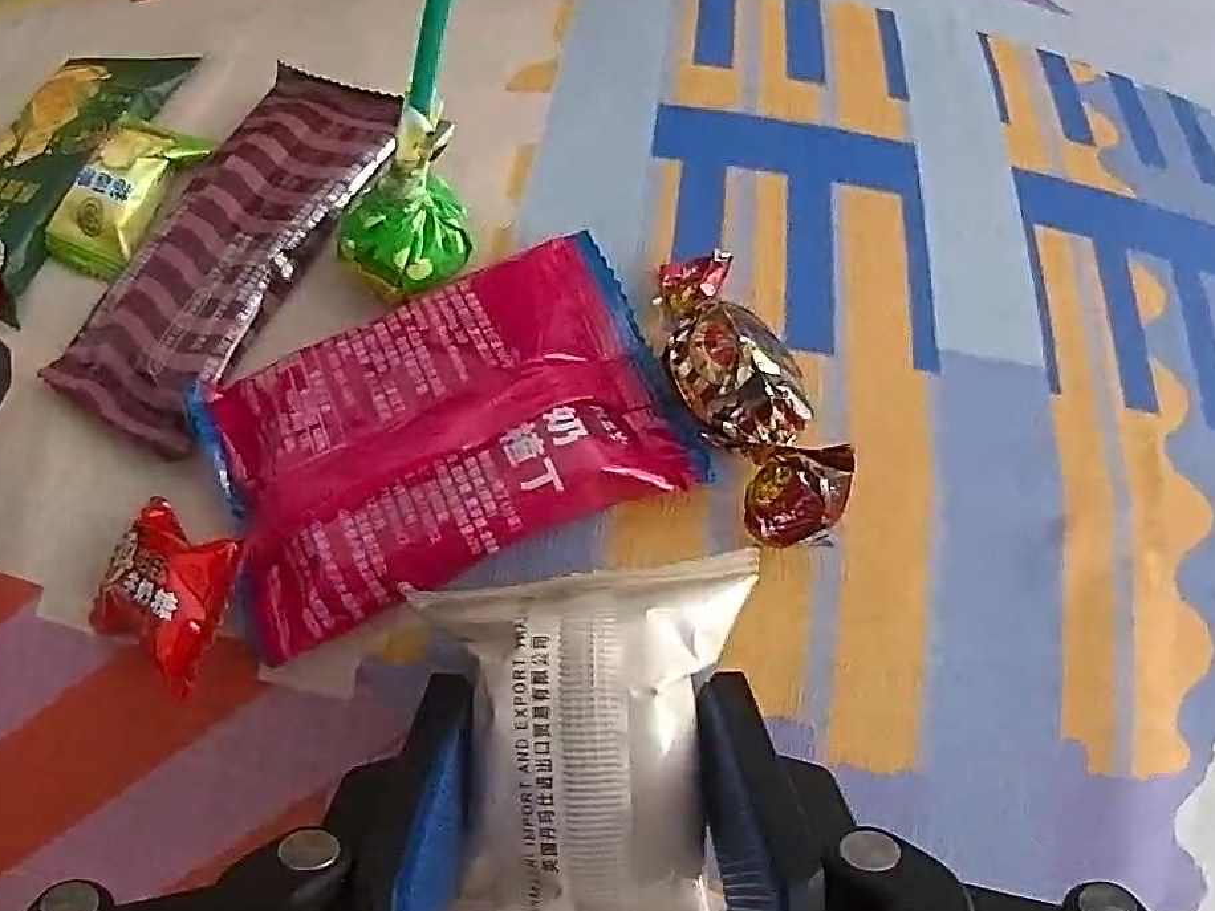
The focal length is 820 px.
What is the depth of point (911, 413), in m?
0.15
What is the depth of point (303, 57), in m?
0.19
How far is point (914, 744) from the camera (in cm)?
12.4
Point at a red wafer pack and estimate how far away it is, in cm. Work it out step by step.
Location: (496, 409)
Opposite edges: (246, 523), (648, 351)
Apparent size = √((648 − 246)² + (523 − 351)²) = 437 px
Actual size ≈ 7.6 cm
Depth = focal length × actual size / apparent size = 820 × 7.6 / 437 = 14.3 cm
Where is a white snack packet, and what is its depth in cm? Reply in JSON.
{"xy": [585, 863], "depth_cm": 9.8}
